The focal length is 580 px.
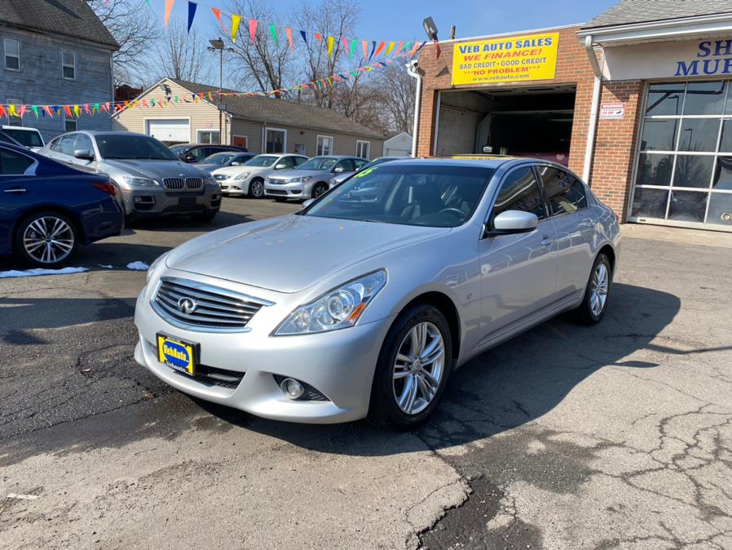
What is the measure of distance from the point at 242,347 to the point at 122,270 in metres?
4.78

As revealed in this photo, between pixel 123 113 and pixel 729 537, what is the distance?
38494 millimetres

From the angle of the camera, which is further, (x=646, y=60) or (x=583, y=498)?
(x=646, y=60)

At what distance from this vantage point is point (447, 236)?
3.65 meters

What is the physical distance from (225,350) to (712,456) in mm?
2693

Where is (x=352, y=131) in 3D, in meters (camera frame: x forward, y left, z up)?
(39.56, 0.92, 9.75)

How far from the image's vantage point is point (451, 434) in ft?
10.9

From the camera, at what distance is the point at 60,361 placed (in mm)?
4117

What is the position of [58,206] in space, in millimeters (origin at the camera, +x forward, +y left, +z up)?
(6848, 3630, 813)

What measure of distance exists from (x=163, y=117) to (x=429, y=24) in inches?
924

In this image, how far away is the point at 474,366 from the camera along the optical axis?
441cm

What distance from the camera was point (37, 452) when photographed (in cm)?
298

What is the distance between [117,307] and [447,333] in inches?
137

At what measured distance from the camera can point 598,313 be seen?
5.66m

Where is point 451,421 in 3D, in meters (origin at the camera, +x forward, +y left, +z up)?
(3.50, -0.51, -0.88)

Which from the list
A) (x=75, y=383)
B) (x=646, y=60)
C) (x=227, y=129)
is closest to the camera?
(x=75, y=383)

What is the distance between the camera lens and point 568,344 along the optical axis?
5.04m

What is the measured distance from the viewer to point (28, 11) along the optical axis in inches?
1142

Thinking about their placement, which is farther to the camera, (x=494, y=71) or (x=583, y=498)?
(x=494, y=71)

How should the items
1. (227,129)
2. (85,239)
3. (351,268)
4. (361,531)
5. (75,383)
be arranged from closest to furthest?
1. (361,531)
2. (351,268)
3. (75,383)
4. (85,239)
5. (227,129)

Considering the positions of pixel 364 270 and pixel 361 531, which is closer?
pixel 361 531

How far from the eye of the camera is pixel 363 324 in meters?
2.90

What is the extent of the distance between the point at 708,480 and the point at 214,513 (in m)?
2.43
